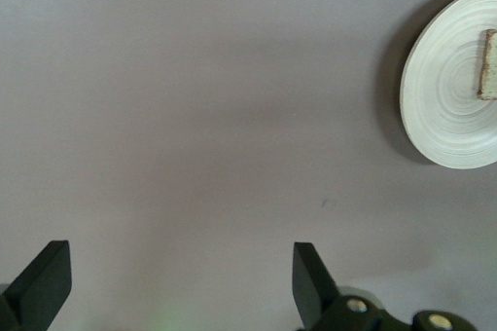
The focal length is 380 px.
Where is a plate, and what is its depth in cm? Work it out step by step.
Position in the image: (460, 129)
Edges: (456, 0), (456, 167)
Size in pixels = 167 - 0 = 167 px
Real size ~ 28.0 cm
Depth = focal length * real size / size in pixels = 380 * 28.0 / 167 = 63.7 cm
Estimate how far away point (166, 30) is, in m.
0.54
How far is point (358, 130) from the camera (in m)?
0.64
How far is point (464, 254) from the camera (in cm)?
75.9
